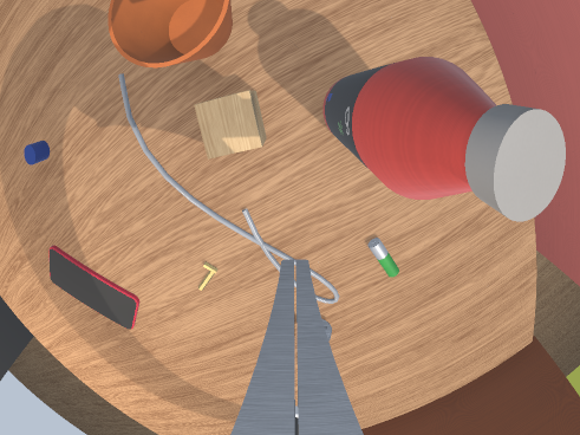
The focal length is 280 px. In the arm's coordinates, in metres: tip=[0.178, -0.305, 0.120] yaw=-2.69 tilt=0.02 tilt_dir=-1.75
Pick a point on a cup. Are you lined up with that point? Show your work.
Cup: at (171, 8)
Where the gripper would land: (292, 189)
Gap right in the image ~ -0.104 m
Gap up in the image ~ 0.175 m
Image right, in the arm's axes = (cos(yaw), sin(yaw)) = (cos(-2.69), sin(-2.69)) = (-0.900, -0.436)
Image up, in the arm's axes = (-sin(yaw), cos(yaw)) = (0.436, -0.900)
Move = gap right * image right + gap up * image up = -0.104 * (-0.900, -0.436) + 0.175 * (0.436, -0.900) = (0.170, -0.112) m
New position = tip + move = (0.178, -0.305) + (0.170, -0.112) = (0.348, -0.417) m
Length of the move = sqrt(0.170**2 + (-0.112)**2) = 0.204 m
Lined up (within 0.02 m)? 0.204 >= 0.02, so no
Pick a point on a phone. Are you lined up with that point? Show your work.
Phone: at (92, 289)
Where the gripper would land: (292, 189)
Gap right in the image ~ -0.273 m
Gap up in the image ~ -0.134 m
Image right, in the arm's axes = (cos(yaw), sin(yaw)) = (cos(-2.69), sin(-2.69)) = (-0.900, -0.436)
Image up, in the arm's axes = (-sin(yaw), cos(yaw)) = (0.436, -0.900)
Move = gap right * image right + gap up * image up = -0.273 * (-0.900, -0.436) + (-0.134) * (0.436, -0.900) = (0.187, 0.240) m
New position = tip + move = (0.178, -0.305) + (0.187, 0.240) = (0.365, -0.065) m
Length of the move = sqrt(0.187**2 + 0.240**2) = 0.304 m
Lined up (within 0.02 m)? 0.304 >= 0.02, so no
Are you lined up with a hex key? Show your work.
Hex key: at (208, 276)
Where the gripper would land: (292, 189)
Gap right in the image ~ -0.094 m
Gap up in the image ~ -0.097 m
Image right, in the arm's axes = (cos(yaw), sin(yaw)) = (cos(-2.69), sin(-2.69)) = (-0.900, -0.436)
Image up, in the arm's axes = (-sin(yaw), cos(yaw)) = (0.436, -0.900)
Move = gap right * image right + gap up * image up = -0.094 * (-0.900, -0.436) + (-0.097) * (0.436, -0.900) = (0.042, 0.128) m
New position = tip + move = (0.178, -0.305) + (0.042, 0.128) = (0.220, -0.177) m
Length of the move = sqrt(0.042**2 + 0.128**2) = 0.135 m
Lined up (within 0.02 m)? 0.135 >= 0.02, so no
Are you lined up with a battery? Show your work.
Battery: at (383, 257)
Where the gripper would land: (292, 189)
Gap right in the image ~ 0.093 m
Gap up in the image ~ -0.071 m
Image right, in the arm's axes = (cos(yaw), sin(yaw)) = (cos(-2.69), sin(-2.69)) = (-0.900, -0.436)
Image up, in the arm's axes = (-sin(yaw), cos(yaw)) = (0.436, -0.900)
Move = gap right * image right + gap up * image up = 0.093 * (-0.900, -0.436) + (-0.071) * (0.436, -0.900) = (-0.115, 0.023) m
New position = tip + move = (0.178, -0.305) + (-0.115, 0.023) = (0.063, -0.282) m
Length of the move = sqrt((-0.115)**2 + 0.023**2) = 0.117 m
Lined up (within 0.02 m)? 0.117 >= 0.02, so no
